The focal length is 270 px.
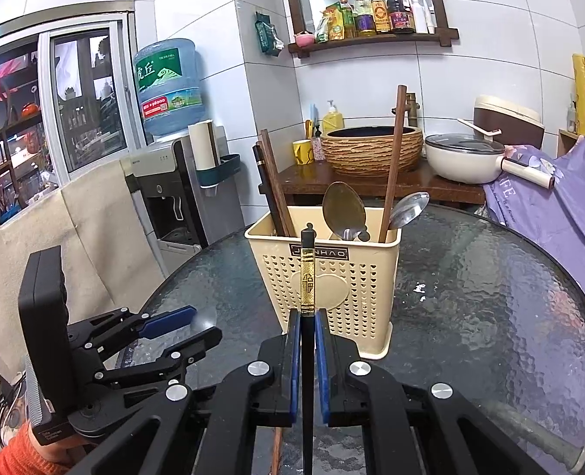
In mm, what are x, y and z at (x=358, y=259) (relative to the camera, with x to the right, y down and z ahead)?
(53, 18, 212)

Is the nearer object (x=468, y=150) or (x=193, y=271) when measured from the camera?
(x=193, y=271)

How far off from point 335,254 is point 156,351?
0.304 meters

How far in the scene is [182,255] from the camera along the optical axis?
106.4cm

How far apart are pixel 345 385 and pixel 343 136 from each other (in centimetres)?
109.5

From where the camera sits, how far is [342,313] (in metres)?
0.255

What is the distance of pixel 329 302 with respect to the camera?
0.251m

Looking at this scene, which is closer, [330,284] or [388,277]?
[388,277]

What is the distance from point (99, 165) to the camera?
874 millimetres

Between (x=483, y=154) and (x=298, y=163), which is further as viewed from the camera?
(x=298, y=163)

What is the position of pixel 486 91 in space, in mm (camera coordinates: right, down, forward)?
(819, -642, 783)

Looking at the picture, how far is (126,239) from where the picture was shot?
99.4cm

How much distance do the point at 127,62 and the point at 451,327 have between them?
56.80 inches

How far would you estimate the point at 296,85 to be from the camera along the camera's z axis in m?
1.166

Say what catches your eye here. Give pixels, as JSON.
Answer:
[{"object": "black chopstick", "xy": [306, 357]}]

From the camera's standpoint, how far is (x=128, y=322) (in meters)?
0.191

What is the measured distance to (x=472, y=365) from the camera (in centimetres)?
22.3

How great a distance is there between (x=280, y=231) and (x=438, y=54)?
1.130 metres
